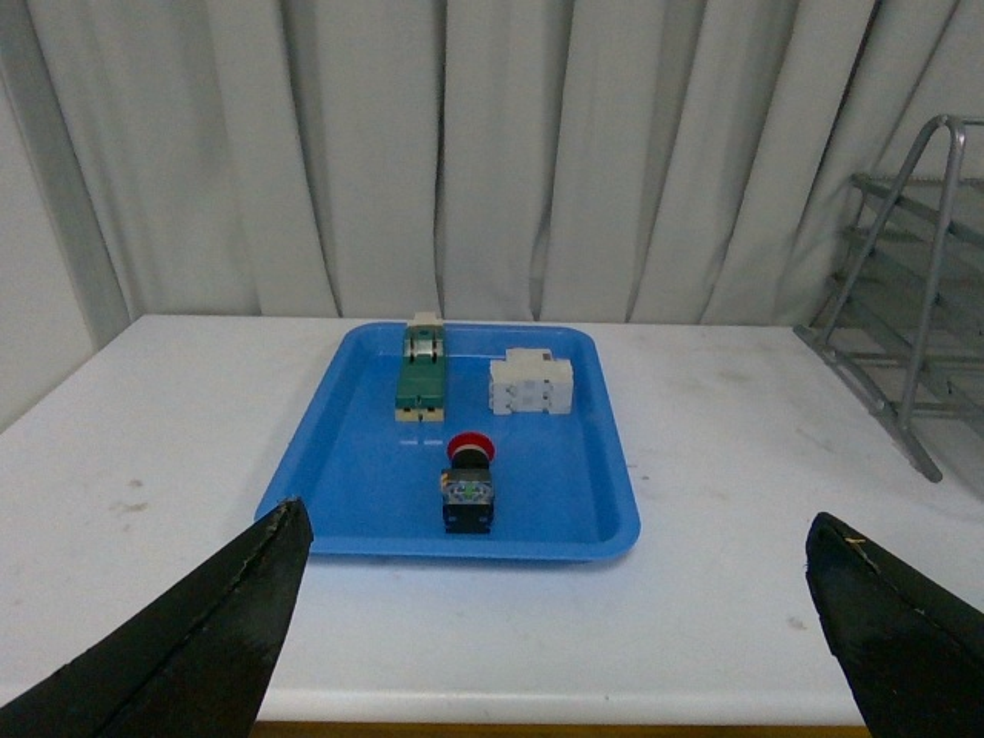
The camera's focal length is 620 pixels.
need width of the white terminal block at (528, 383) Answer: 0.076 metres
